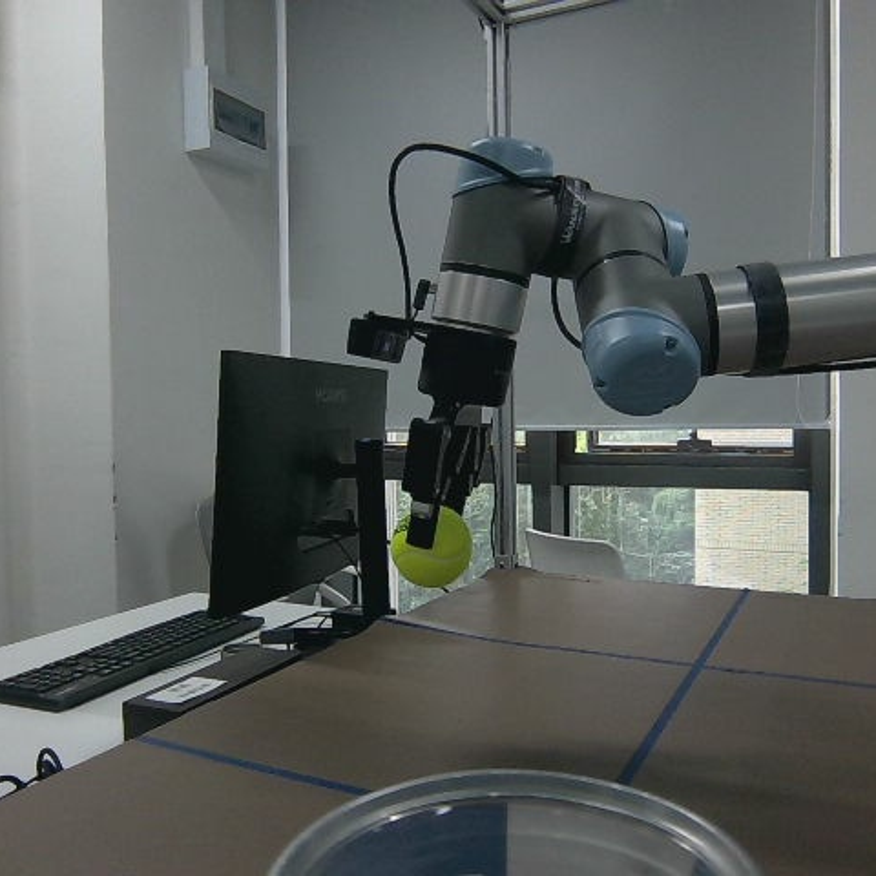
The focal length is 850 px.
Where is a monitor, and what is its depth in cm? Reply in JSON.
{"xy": [302, 420], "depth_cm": 115.2}
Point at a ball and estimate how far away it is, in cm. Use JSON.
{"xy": [431, 566], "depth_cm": 66.1}
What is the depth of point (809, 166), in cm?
230.4
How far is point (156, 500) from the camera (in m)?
2.386
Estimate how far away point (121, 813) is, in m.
0.589
